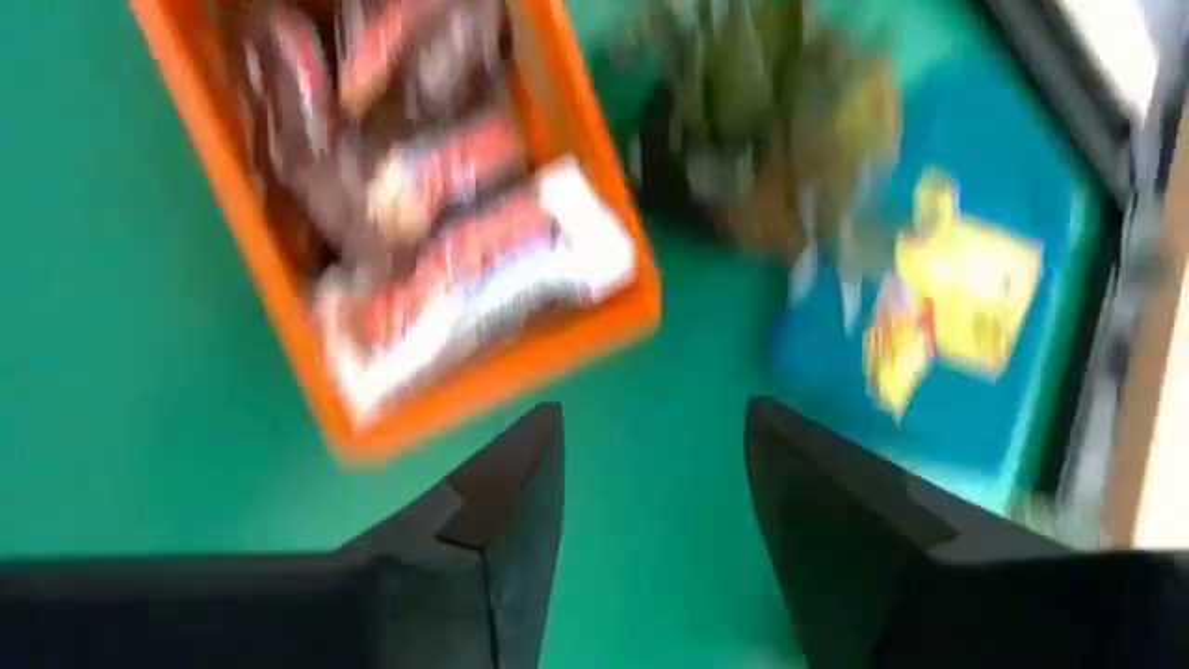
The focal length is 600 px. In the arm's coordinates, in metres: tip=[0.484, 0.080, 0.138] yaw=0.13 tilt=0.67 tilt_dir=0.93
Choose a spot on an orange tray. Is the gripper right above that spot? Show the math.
Orange tray: at (563, 342)
Spot straight below the gripper: (445, 412)
Gap right in the picture ≈ 0.022 m
Gap up in the picture ≈ 0.022 m
Picture right, in the arm's axes = (cos(yaw), sin(yaw)) = (cos(0.13), sin(0.13)) = (0.992, 0.130)
Picture up, in the arm's axes = (-sin(yaw), cos(yaw)) = (-0.130, 0.992)
Move = gap right × picture right + gap up × picture up = 0.022 × (0.992, 0.130) + 0.022 × (-0.130, 0.992) = (0.019, 0.025) m
Target = tip + move = (0.484, 0.080) + (0.019, 0.025) = (0.503, 0.105) m
Length of the move = √(0.019² + 0.025²) = 0.031 m
Lined up (within 0.02 m)? 0.031 ≥ 0.02, so no
